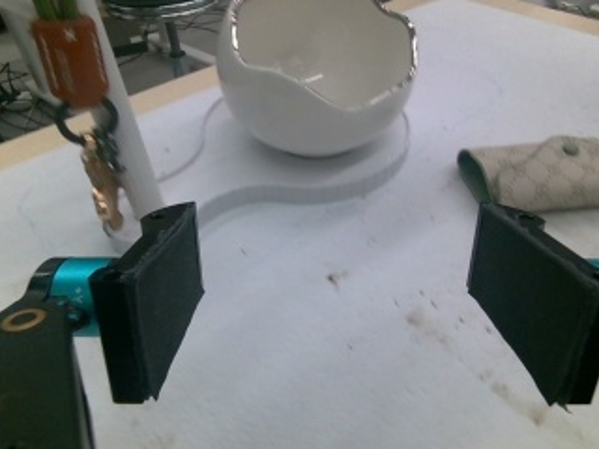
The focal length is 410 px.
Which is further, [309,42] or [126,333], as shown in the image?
[309,42]

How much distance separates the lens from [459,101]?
0.389m

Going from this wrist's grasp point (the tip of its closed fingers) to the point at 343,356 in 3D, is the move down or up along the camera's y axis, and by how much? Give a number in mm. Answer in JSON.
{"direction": "down", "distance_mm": 60}

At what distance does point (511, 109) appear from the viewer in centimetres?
38.0

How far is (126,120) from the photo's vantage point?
21.1 centimetres

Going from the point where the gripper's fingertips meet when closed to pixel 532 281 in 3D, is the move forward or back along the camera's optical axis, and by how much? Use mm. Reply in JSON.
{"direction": "back", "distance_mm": 31}

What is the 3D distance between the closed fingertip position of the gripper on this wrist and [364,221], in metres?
0.164

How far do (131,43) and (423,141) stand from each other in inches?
75.86

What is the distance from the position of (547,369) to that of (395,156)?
23.9 centimetres

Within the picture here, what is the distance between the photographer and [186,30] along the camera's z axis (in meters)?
1.945

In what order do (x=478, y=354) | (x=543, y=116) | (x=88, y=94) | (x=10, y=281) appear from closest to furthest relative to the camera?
(x=88, y=94), (x=478, y=354), (x=10, y=281), (x=543, y=116)

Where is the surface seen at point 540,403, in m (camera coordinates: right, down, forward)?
(0.113, 0.084, 0.189)

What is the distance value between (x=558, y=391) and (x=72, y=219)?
287mm

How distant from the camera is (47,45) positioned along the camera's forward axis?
16.3 centimetres

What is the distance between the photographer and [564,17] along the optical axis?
0.557 metres

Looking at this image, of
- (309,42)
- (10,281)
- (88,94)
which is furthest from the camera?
(309,42)

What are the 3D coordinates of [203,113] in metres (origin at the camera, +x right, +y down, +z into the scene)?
(-0.085, -0.098, 0.358)

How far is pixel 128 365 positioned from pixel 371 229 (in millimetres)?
211

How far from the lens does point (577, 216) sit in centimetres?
27.6

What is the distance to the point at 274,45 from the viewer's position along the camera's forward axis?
313mm

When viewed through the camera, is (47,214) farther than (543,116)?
No

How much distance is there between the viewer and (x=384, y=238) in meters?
0.263

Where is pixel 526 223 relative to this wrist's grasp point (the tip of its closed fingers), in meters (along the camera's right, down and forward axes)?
(0.041, -0.008, -0.024)

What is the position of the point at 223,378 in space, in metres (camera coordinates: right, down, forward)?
(-0.037, 0.076, 0.199)

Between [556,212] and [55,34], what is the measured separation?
0.307 m

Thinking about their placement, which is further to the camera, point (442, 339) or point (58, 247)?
point (58, 247)

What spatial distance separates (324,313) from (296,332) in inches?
0.75
